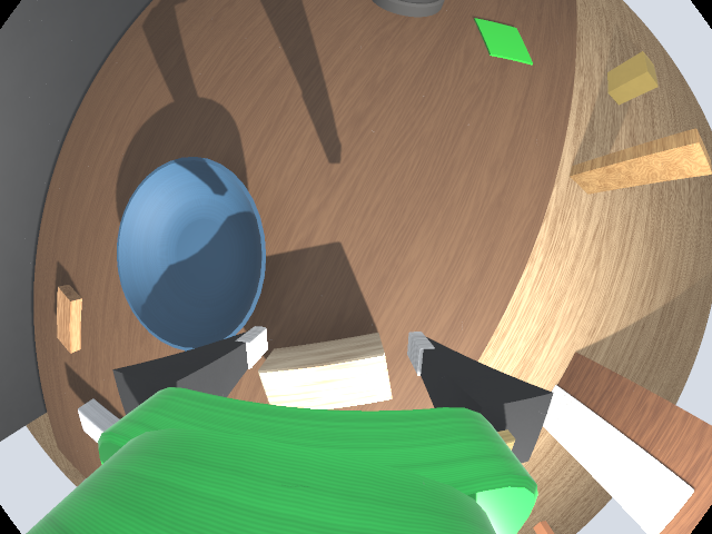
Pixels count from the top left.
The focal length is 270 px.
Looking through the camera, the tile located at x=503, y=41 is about 7.8 in away.
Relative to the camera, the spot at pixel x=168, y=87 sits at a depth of 8.0 in.
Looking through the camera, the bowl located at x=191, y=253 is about 8.5 in away.
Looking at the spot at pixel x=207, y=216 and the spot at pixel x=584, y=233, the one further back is the spot at pixel x=584, y=233.
